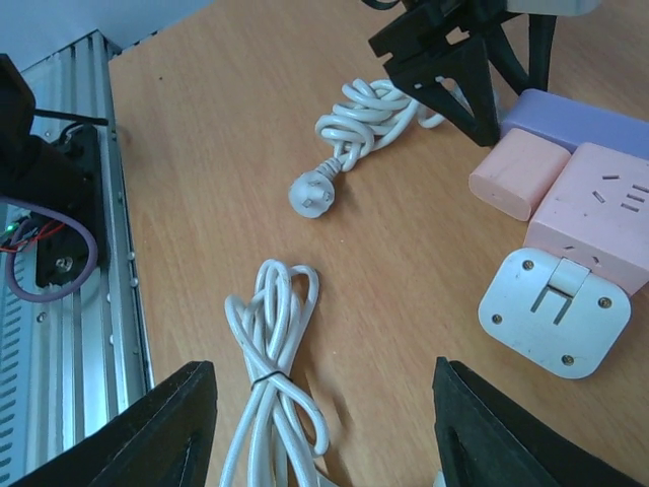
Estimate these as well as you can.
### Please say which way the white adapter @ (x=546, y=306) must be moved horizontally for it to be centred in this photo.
left

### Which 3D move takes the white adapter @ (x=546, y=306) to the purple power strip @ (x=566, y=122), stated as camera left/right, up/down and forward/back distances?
right by 2.6 centimeters, up by 10.8 centimeters and forward by 2.4 centimeters

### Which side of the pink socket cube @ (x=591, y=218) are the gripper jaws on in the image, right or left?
left

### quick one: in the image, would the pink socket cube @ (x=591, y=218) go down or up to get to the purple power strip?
up

